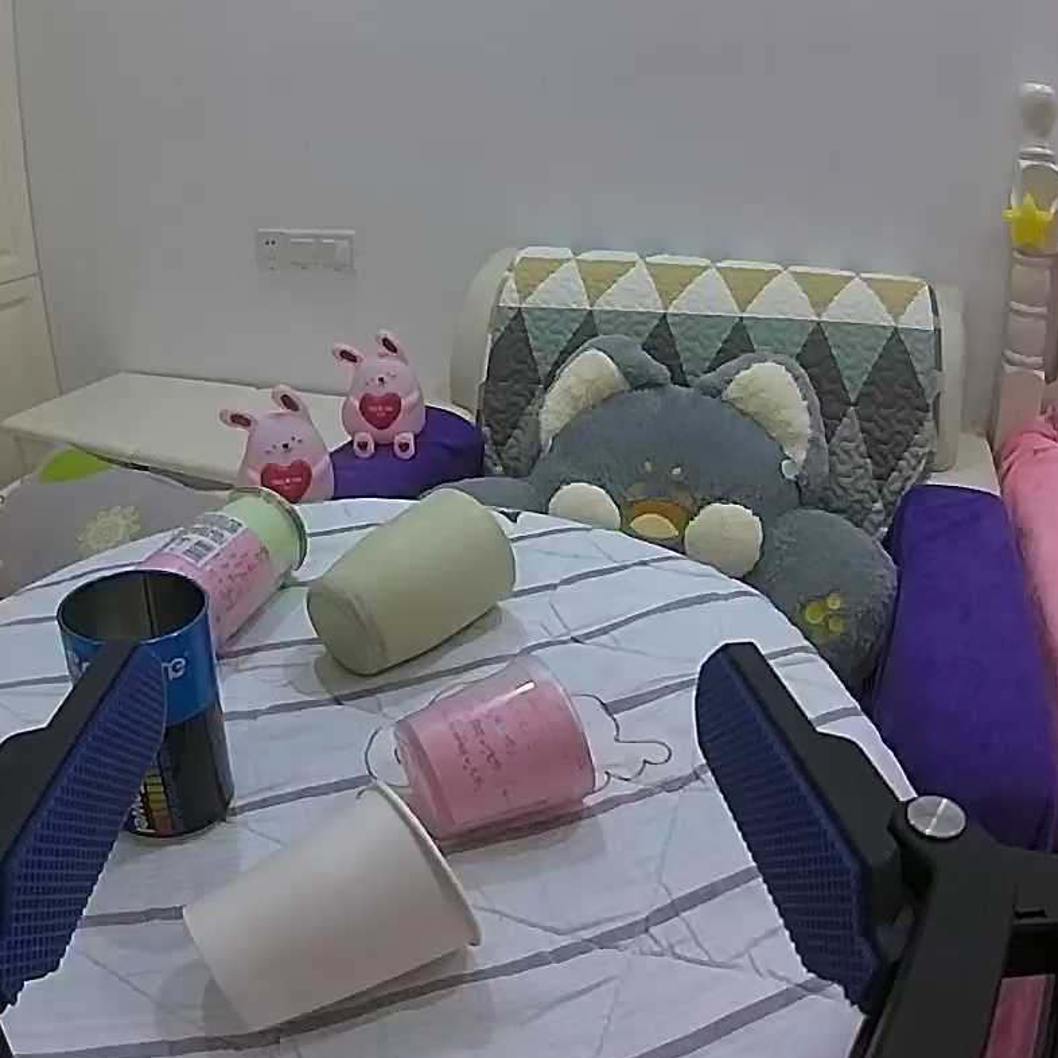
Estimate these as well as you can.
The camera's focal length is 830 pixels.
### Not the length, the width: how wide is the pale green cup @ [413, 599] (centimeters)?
7.4 cm

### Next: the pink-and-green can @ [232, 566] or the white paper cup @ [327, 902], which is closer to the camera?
the white paper cup

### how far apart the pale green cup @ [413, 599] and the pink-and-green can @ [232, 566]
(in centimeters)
10.7 cm

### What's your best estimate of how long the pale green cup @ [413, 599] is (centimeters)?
11.6 cm

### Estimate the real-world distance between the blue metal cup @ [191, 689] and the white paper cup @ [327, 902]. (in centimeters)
10.8 cm

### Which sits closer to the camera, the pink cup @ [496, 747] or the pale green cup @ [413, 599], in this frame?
the pink cup

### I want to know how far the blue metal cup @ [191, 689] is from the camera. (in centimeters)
30.8 cm

